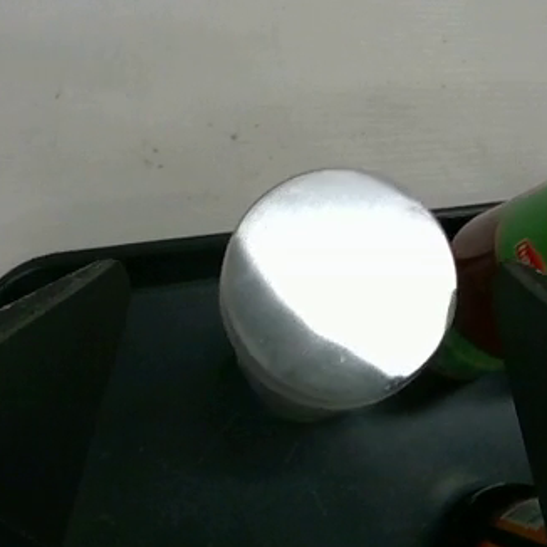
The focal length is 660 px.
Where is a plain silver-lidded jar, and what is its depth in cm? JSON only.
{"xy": [338, 270], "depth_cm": 15.9}
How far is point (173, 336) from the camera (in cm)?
29.5
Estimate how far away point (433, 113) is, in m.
0.347
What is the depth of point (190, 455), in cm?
27.9
